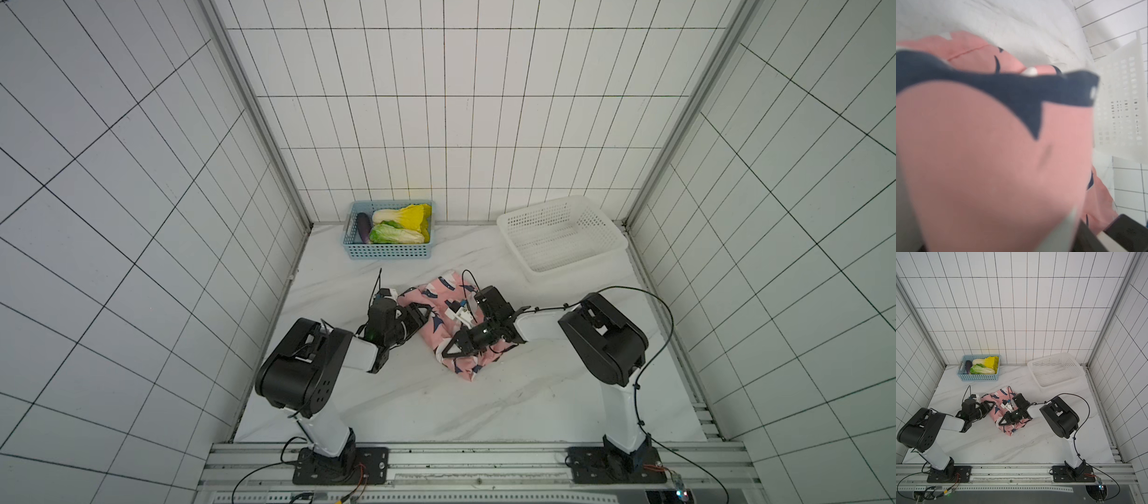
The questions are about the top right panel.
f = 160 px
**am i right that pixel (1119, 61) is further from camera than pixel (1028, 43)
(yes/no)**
Yes

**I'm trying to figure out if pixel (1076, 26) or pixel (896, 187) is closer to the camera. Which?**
Of pixel (1076, 26) and pixel (896, 187), the camera is closer to pixel (896, 187).

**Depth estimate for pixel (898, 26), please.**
The estimated depth of pixel (898, 26) from the camera is 2.8 inches.

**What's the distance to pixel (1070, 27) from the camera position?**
The distance between the camera and pixel (1070, 27) comes out to 13.9 inches.

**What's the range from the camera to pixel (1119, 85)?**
From the lens, pixel (1119, 85) is about 14.8 inches away.

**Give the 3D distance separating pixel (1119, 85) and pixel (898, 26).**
The 3D distance between pixel (1119, 85) and pixel (898, 26) comes to 16.0 inches.

